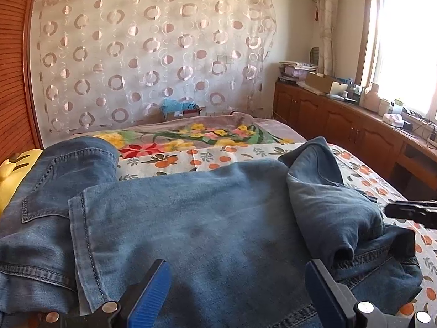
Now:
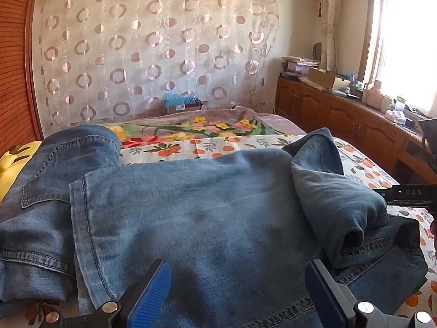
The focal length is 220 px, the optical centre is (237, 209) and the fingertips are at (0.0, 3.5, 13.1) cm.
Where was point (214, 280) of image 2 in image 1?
[210, 294]
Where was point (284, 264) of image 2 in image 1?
[279, 277]
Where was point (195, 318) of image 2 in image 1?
out of view
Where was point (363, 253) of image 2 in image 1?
[357, 265]
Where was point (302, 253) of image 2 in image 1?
[296, 266]
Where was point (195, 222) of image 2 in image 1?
[192, 236]
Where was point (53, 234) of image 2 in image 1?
[54, 250]
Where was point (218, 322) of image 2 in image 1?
out of view
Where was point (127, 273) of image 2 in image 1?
[126, 287]
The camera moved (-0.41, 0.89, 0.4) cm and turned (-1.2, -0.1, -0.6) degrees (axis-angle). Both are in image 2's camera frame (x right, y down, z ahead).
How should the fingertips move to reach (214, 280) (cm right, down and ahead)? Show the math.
Same point in image 1: (210, 294)
Lens distortion: small
Without the rotation = (210, 294) rotated by (1.2, 0.1, 0.6) degrees = (210, 288)
Disparity in y = 288 - 280 = 8 px, too small to triangulate
Depth by eye ≈ 14.5 cm
Right of the camera ≈ -1.6 cm
Down from the camera ≈ 4.9 cm
Offset = (right, down, depth) - fingertips = (-1.6, 4.9, 14.5) - (0.0, 3.5, 13.1) = (-1.6, 1.4, 1.4) cm
If I closed now, would that point be between the fingertips? maybe
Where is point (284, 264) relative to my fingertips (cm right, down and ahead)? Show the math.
Same point in image 1: (279, 277)
Lens distortion: small
Without the rotation = (279, 277) rotated by (1.2, 0.1, 0.6) degrees = (278, 272)
Disparity in y = 272 - 264 = 8 px, too small to triangulate
Depth by eye ≈ 16.3 cm
Right of the camera ≈ 3.6 cm
Down from the camera ≈ 4.3 cm
Offset = (right, down, depth) - fingertips = (3.6, 4.3, 16.3) - (0.0, 3.5, 13.1) = (3.6, 0.8, 3.2) cm
If I closed now, would that point be between the fingertips? no
